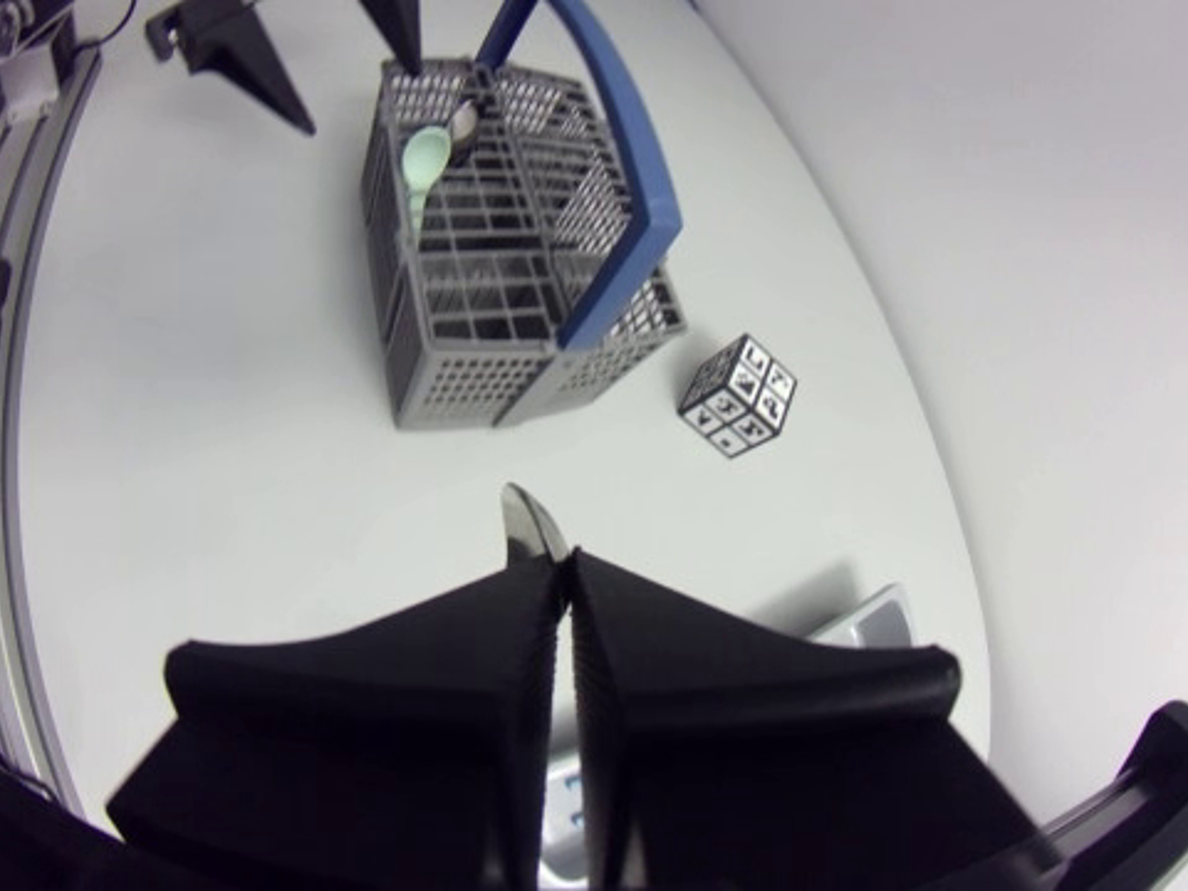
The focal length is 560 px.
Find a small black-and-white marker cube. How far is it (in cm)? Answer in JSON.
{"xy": [741, 397], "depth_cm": 39.1}
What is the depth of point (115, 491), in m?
0.251
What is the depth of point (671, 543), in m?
0.395
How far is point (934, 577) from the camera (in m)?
0.515
